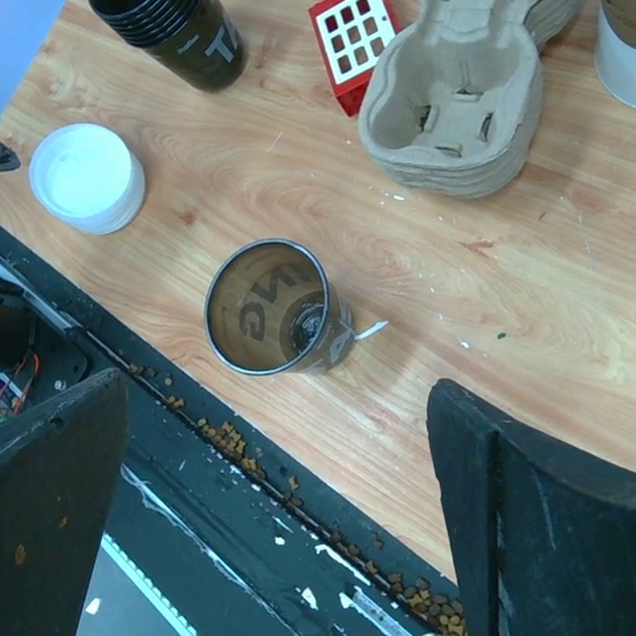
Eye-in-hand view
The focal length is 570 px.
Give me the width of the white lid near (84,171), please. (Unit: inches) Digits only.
4.1
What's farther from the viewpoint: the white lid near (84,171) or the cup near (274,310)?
white lid
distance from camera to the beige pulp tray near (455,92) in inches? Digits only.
15.5
